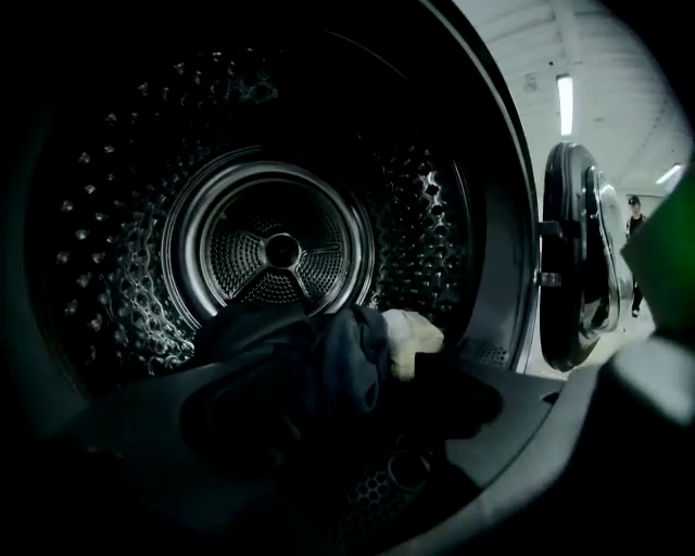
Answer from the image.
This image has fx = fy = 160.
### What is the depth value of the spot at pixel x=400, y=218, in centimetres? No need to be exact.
About 44 centimetres

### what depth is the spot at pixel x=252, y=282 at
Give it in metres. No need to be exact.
About 0.39 metres

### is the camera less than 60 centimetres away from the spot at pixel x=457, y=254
Yes

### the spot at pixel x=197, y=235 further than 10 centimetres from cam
Yes

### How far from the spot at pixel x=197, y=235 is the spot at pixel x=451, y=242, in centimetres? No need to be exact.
About 58 centimetres

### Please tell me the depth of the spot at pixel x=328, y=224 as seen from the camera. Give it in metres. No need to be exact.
About 0.50 metres

